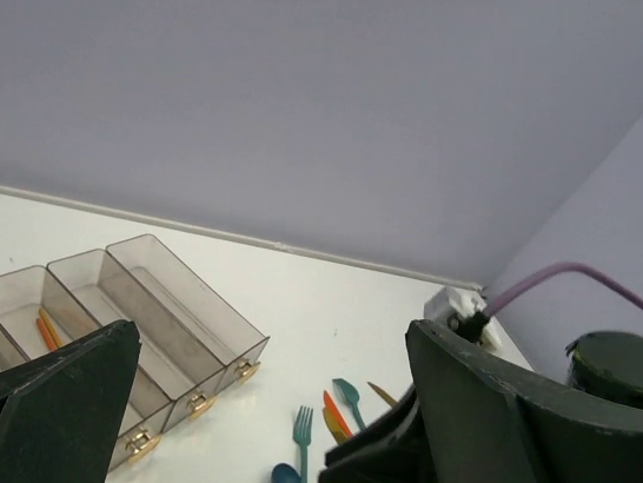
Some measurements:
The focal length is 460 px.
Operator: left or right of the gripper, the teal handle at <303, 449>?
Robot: right
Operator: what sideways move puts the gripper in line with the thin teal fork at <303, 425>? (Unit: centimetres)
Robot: 2.3 right
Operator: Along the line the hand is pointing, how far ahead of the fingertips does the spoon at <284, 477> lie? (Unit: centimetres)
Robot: 6.1
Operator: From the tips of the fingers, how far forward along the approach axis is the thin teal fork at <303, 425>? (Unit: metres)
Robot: 0.134
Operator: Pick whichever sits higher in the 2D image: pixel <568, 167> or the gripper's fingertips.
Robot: pixel <568, 167>
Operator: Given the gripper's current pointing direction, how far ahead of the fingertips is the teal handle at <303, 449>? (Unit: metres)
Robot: 0.102
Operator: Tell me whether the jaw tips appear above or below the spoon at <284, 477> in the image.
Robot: above
